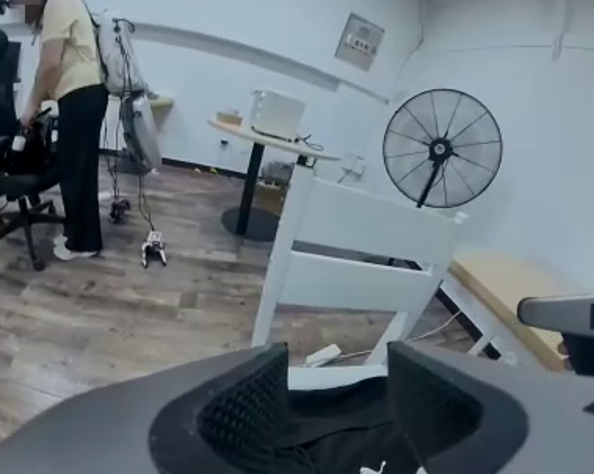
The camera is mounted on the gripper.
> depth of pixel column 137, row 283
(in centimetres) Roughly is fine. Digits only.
114
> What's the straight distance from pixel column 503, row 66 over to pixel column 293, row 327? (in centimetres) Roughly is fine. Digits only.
239
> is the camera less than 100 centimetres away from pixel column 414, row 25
No
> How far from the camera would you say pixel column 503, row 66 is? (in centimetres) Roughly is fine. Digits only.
114
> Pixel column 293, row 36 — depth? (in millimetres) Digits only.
2064
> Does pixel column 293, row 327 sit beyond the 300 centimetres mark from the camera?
No
